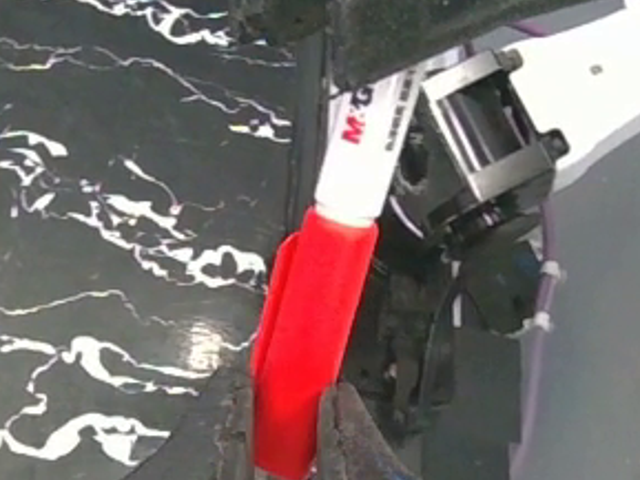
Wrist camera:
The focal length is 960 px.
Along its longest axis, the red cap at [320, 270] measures 3.8 cm.
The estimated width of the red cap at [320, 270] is 1.3 cm.
